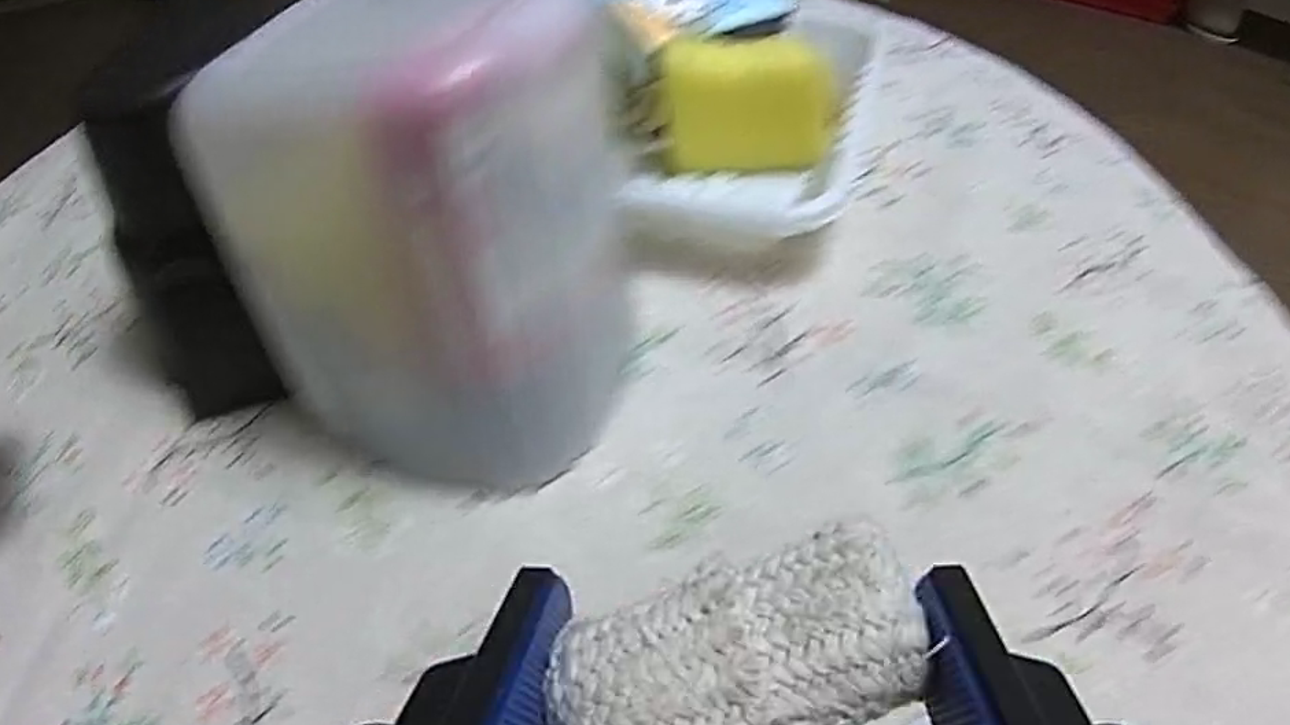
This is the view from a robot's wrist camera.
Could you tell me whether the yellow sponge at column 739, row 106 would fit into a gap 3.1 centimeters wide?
No.
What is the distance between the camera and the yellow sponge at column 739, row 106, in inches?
12.8 inches.
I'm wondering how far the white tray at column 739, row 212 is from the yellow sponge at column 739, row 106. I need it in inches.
2.7 inches.
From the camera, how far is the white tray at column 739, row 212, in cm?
28.0 centimeters.
